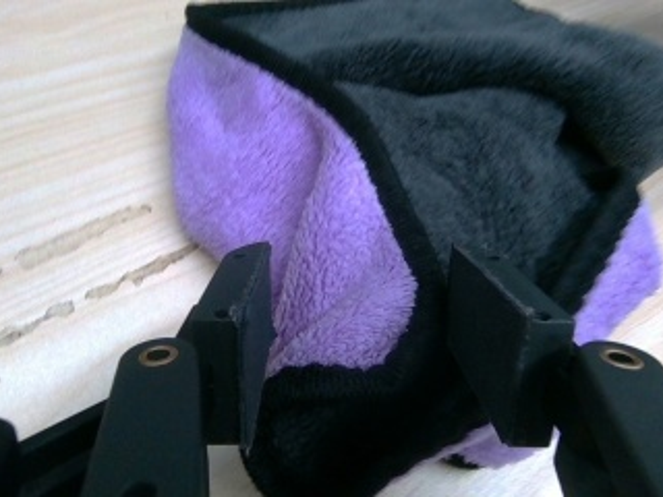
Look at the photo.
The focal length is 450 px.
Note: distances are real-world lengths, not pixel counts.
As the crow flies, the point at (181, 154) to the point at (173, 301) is 2in.
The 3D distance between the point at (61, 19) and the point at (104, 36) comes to 1in.
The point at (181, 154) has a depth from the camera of 6in.
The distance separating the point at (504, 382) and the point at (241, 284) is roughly 2in.
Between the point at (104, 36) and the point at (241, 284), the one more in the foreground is the point at (241, 284).
